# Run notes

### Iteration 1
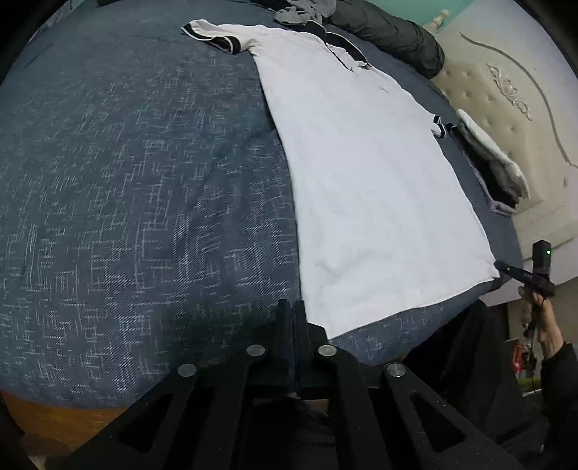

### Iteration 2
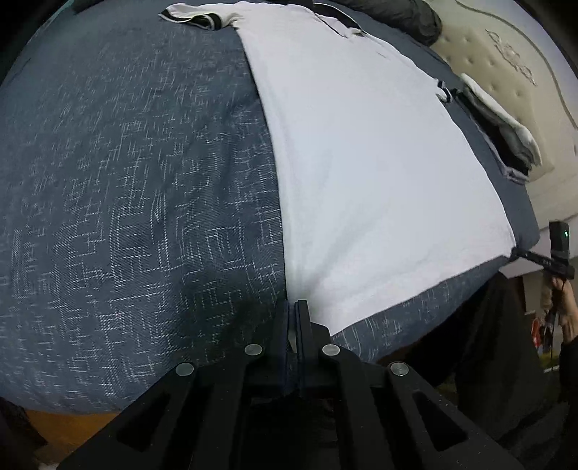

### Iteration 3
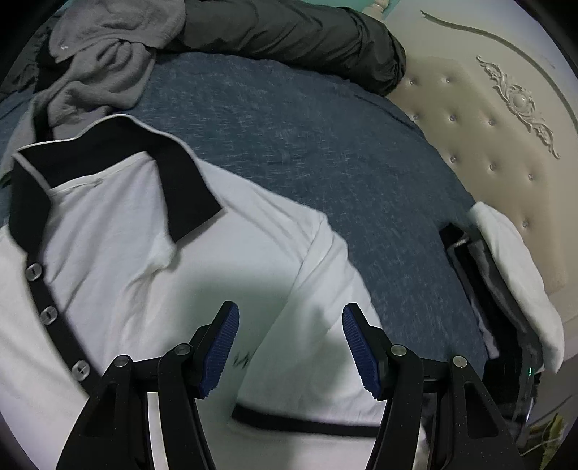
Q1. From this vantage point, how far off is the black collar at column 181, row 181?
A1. 16.7 centimeters.

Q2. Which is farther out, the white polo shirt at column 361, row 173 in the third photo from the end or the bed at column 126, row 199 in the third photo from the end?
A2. The white polo shirt.

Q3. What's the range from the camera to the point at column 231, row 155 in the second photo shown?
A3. 14.9 centimeters.

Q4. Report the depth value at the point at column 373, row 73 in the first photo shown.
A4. 47.3 centimeters.

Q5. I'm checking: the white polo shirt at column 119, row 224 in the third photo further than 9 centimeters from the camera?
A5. Yes.

